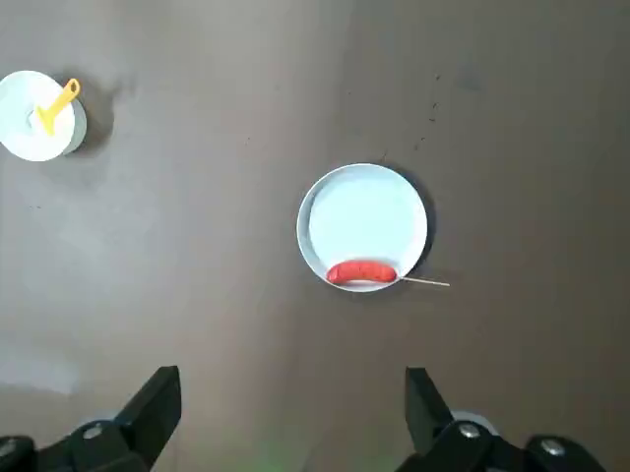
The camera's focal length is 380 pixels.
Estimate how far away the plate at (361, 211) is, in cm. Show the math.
Physical span ≈ 18.2 cm
Edge pixels: (297, 227), (425, 215)
Span in the image = √((425 - 297)² + (227 - 215)²) = 129 px
Depth = focal length · physical span / span in the image = 380 · 18.2 / 129 = 53.6 cm
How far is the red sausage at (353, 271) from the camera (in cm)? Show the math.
Physical span ≈ 9.4 cm
Edge pixels: (328, 272), (395, 271)
Span in the image = √((395 - 328)² + (272 - 271)²) = 67 px
Depth = focal length · physical span / span in the image = 380 · 9.4 / 67 = 53.3 cm
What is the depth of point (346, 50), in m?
0.519
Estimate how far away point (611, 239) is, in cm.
53.7
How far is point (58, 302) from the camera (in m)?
0.605
